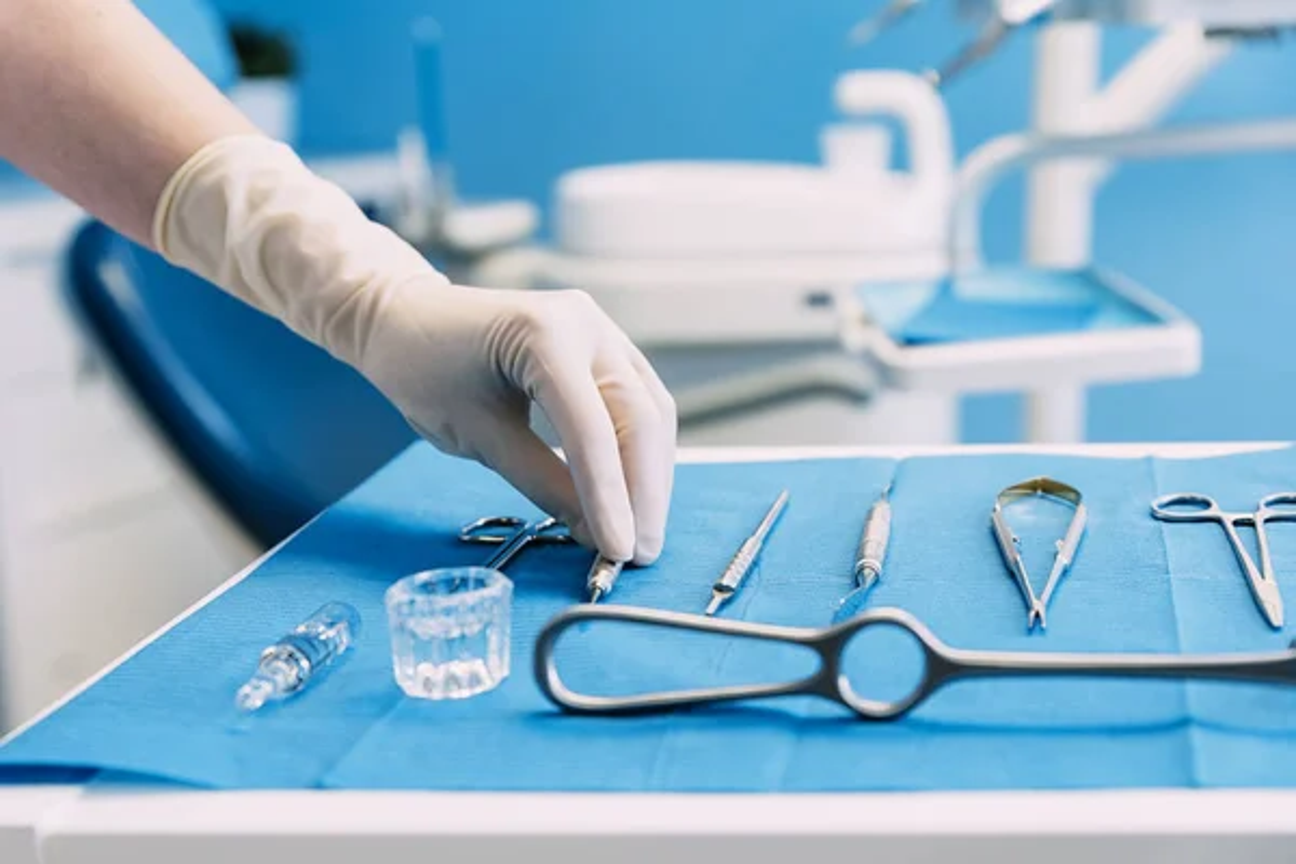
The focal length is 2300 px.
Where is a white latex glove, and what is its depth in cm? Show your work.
Location: (439, 340)
Edges: (180, 171), (668, 491)
Size in the image = √((668 - 180)² + (491 - 171)²) = 584 px
Real size ≈ 22.9 cm
Distance = focal length · real size / size in the image = 2300 · 22.9 / 584 = 90.2 cm
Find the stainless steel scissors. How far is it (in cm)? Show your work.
Location: (513, 536)
Edges: (461, 538), (571, 534)
Size in the image = √((571 - 461)² + (538 - 534)²) = 110 px
Real size ≈ 4.2 cm
Distance = focal length · real size / size in the image = 2300 · 4.2 / 110 = 87.8 cm
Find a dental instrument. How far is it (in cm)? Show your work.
Location: (1061, 545)
Edges: (1031, 629), (1042, 478)
Size in the image = √((1042 - 1031)² + (629 - 478)²) = 151 px
Real size ≈ 5.4 cm
Distance = focal length · real size / size in the image = 2300 · 5.4 / 151 = 82.3 cm
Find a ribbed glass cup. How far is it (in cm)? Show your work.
Location: (450, 631)
Edges: (426, 698), (474, 569)
Size in the image = √((474 - 426)² + (698 - 569)²) = 138 px
Real size ≈ 4.3 cm
Distance = focal length · real size / size in the image = 2300 · 4.3 / 138 = 71.7 cm
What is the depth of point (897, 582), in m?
0.79
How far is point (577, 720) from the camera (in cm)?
69.7
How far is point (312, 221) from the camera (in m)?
0.92
